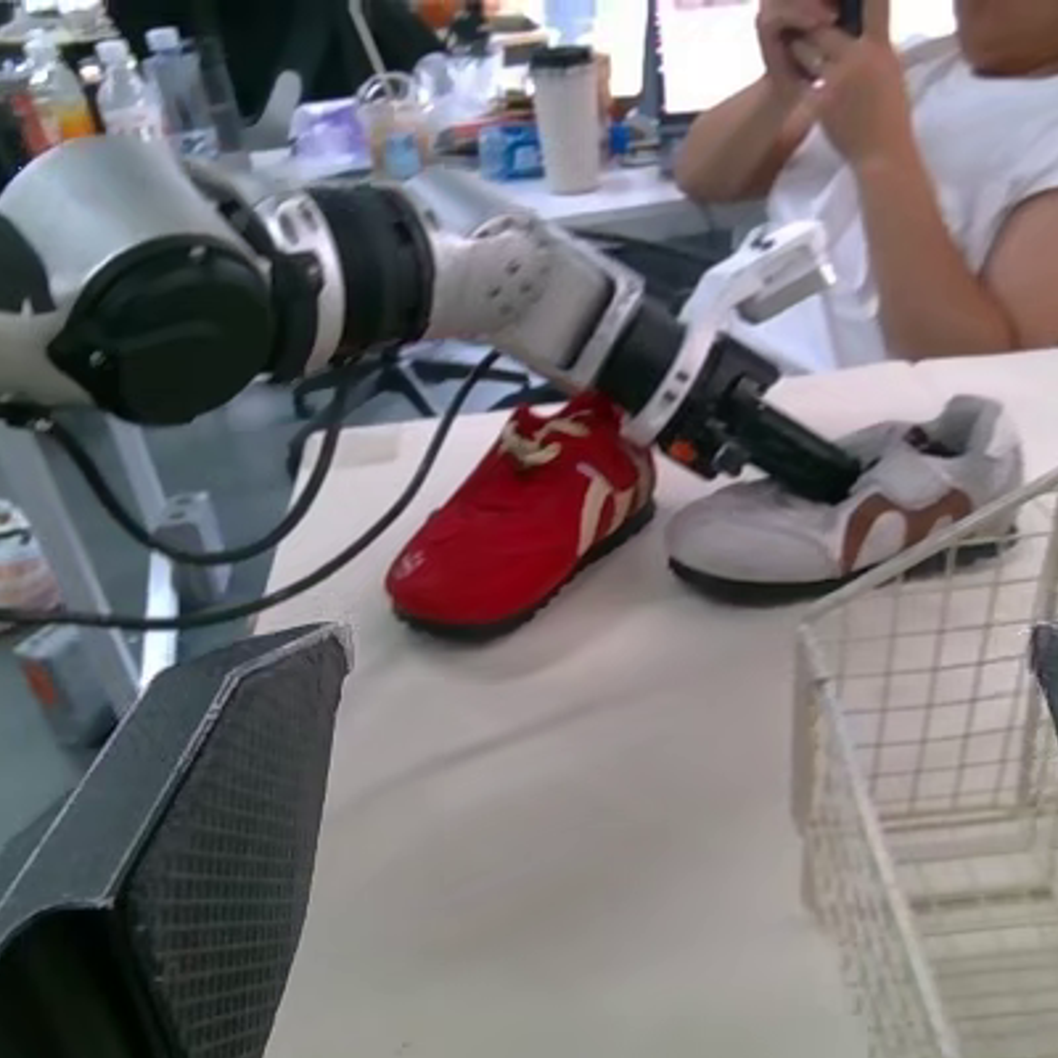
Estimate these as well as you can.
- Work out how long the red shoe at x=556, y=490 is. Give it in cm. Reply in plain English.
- About 13.0 cm.
